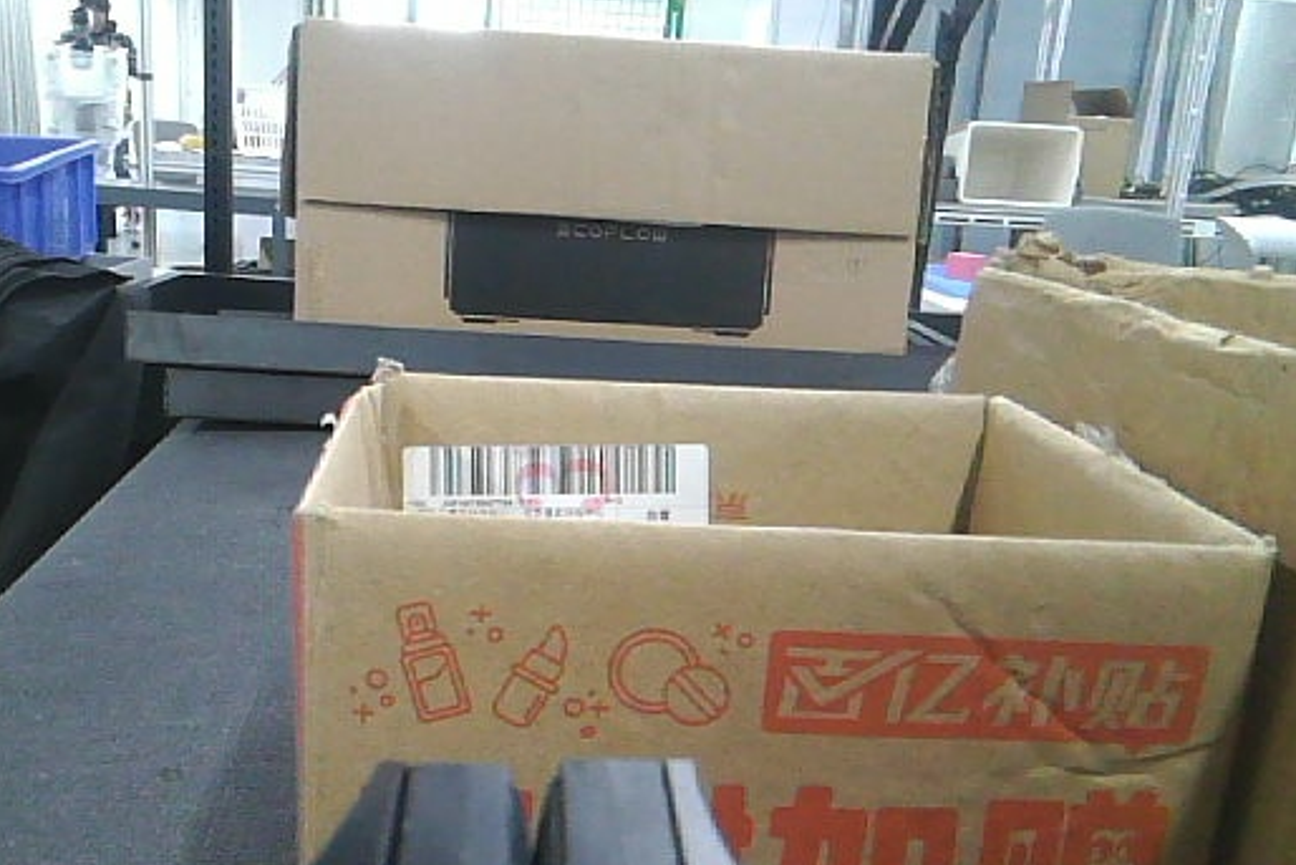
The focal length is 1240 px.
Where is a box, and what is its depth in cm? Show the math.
Position in the image: (946, 646)
Opposite edges: (300, 624), (1211, 825)
Span in pixels = √((1211 − 300)² + (825 − 624)²) = 933 px
Real span ≈ 19.0 cm
Depth = focal length × real span / span in pixels = 1240 × 19.0 / 933 = 25.3 cm
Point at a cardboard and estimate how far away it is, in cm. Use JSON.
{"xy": [1226, 412], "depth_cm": 27.3}
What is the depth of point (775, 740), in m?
0.254
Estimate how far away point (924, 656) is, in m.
0.246
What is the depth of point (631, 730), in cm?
25.6
